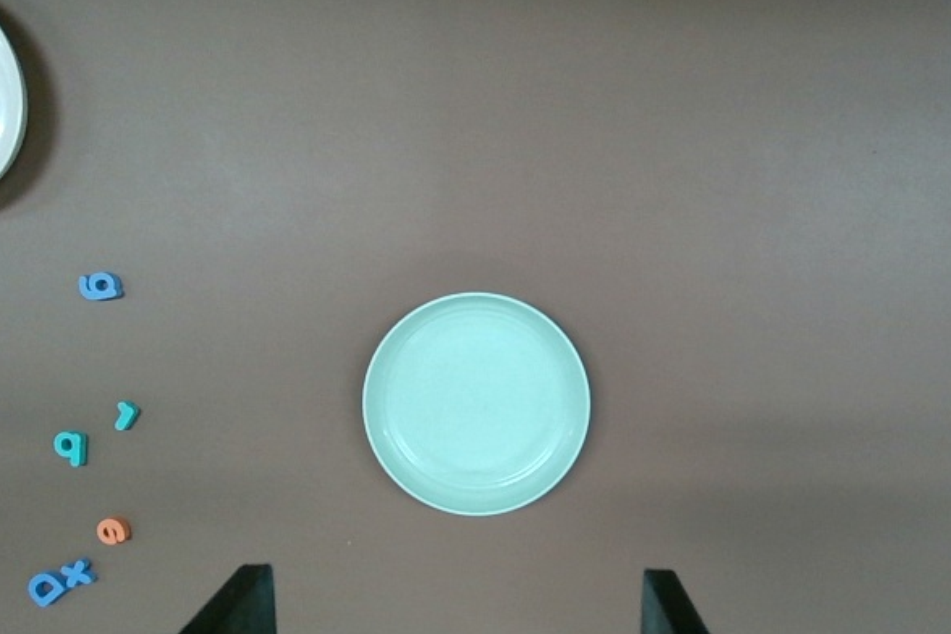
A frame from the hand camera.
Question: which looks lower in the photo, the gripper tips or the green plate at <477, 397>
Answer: The gripper tips are lower in the photo.

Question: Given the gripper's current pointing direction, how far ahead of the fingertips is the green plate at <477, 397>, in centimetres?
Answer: About 40.4 centimetres, forward only.

